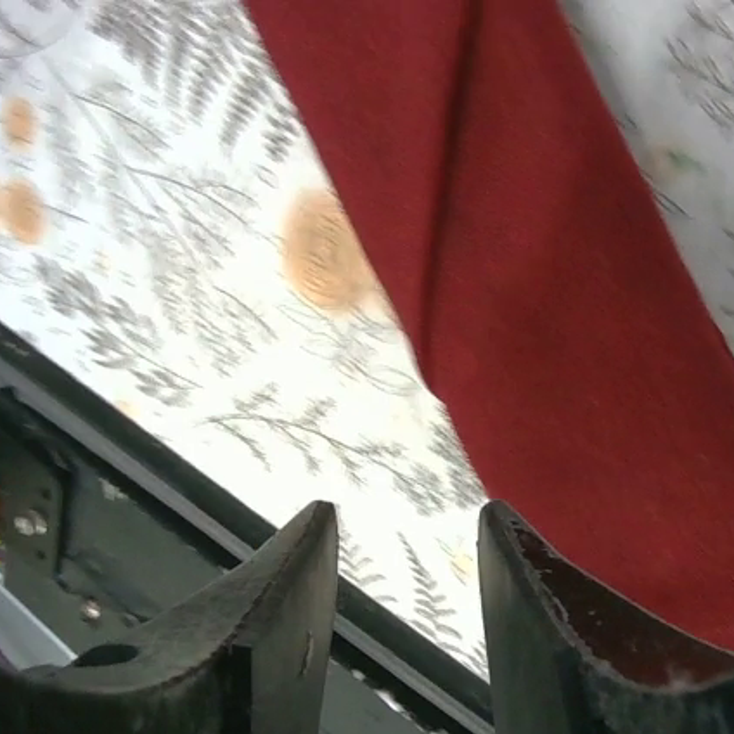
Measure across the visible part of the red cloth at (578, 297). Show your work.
Actual size ≈ 8.1 cm
Opposite edges: (425, 375), (674, 249)
Size in the image = sqrt((674 - 425)^2 + (375 - 249)^2) = 279 px
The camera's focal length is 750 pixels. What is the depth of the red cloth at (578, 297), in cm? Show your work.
Depth = focal length * actual size / size in the image = 750 * 8.1 / 279 = 21.8 cm
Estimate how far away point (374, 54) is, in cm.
21.5
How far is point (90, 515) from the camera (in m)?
0.37
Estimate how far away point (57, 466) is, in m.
0.37
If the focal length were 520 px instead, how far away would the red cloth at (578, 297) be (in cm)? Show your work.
Depth = focal length * actual size / size in the image = 520 * 8.1 / 279 = 15.1 cm
